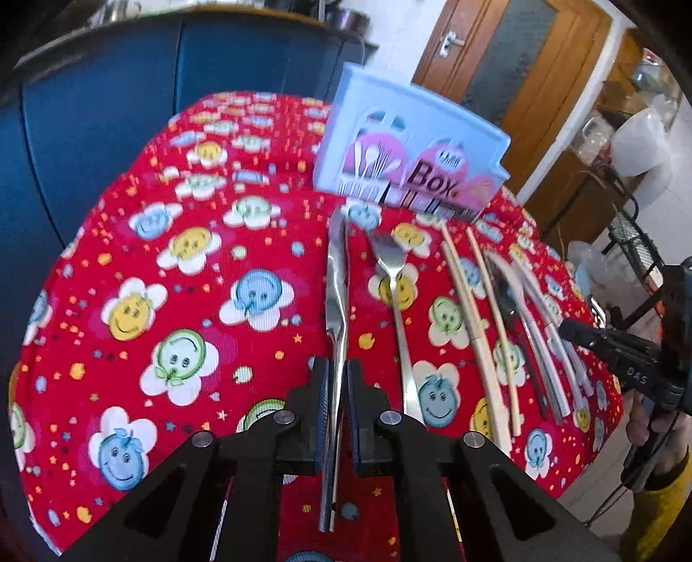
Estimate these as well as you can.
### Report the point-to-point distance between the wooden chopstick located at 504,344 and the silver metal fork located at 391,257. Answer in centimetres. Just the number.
10.2

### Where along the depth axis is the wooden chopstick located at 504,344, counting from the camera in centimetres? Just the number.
16.0

